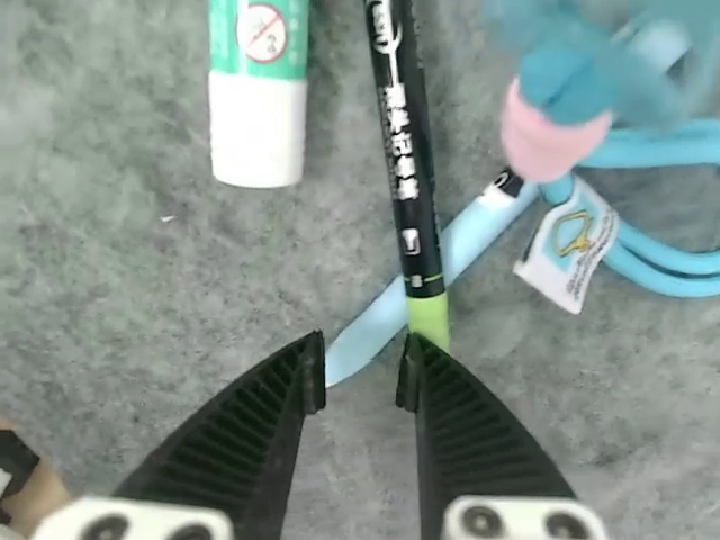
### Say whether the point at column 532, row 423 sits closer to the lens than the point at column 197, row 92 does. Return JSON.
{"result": false}

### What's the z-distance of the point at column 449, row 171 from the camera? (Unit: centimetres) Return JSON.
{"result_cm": 12.8}

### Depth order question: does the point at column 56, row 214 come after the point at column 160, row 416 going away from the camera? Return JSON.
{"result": false}

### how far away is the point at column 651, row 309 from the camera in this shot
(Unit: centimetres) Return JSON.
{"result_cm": 14.9}

